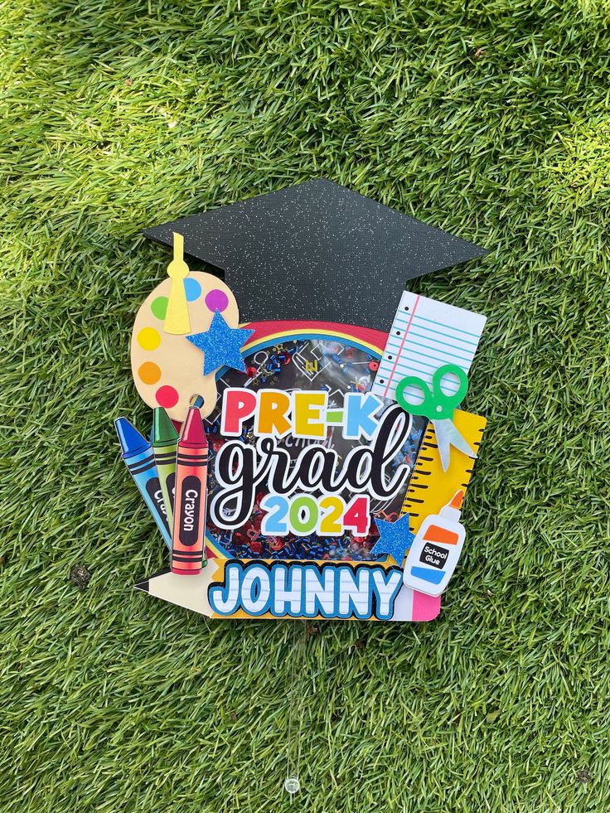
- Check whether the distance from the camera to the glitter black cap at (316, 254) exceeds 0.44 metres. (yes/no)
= no
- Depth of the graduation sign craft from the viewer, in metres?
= 0.302
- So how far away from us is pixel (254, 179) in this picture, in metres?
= 0.307
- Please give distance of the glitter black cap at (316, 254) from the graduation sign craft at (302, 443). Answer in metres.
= 0.083
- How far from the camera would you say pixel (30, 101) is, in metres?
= 0.310
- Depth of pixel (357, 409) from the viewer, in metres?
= 0.302
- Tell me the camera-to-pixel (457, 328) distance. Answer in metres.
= 0.299
